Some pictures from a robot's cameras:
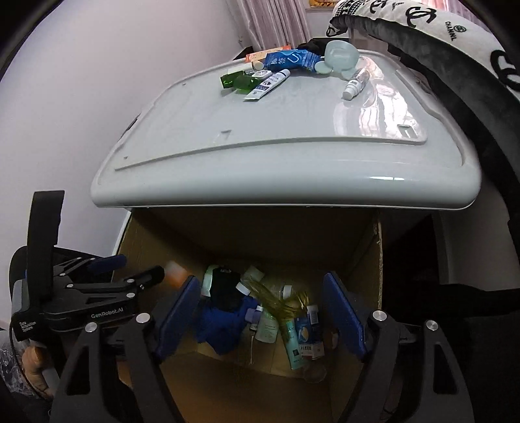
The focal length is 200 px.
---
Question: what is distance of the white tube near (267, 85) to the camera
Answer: 26.8 cm.

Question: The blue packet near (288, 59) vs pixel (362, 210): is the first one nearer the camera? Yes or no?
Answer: no

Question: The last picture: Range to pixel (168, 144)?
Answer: Close to 26.7 cm.

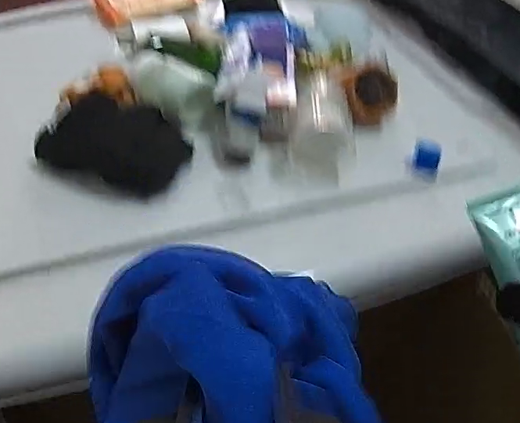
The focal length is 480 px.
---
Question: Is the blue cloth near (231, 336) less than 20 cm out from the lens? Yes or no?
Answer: yes

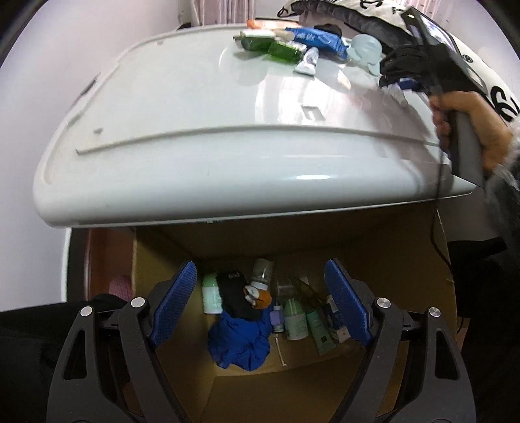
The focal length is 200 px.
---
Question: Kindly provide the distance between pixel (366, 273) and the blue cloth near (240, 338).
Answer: My estimate is 28.3 cm.

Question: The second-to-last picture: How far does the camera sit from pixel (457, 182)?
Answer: Estimated at 36.8 cm.

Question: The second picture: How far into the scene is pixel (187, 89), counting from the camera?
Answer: Its depth is about 34.9 cm.

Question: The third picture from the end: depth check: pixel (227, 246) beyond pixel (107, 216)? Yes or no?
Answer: no

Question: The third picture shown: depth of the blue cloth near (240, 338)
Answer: Maybe 32.1 cm.

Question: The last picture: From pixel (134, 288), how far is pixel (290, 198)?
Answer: ~14.5 cm

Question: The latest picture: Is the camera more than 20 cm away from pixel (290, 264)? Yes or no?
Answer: yes

